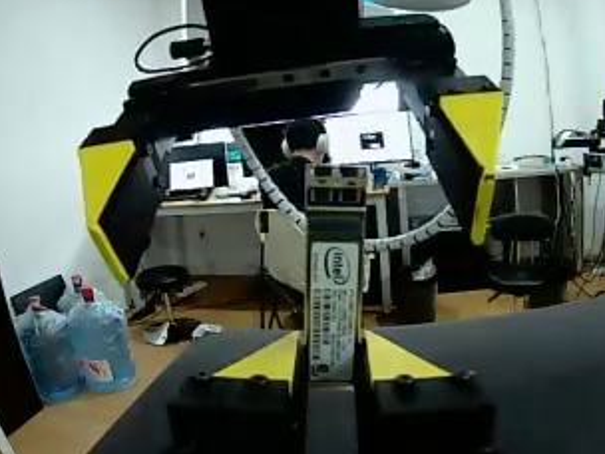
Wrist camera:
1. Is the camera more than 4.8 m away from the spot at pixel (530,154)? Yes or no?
no
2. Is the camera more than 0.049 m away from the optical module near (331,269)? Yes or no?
yes
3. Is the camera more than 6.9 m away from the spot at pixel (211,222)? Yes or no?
no
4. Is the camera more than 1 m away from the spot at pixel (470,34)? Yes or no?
yes
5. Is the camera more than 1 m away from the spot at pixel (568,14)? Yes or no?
yes
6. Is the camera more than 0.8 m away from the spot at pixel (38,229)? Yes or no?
yes
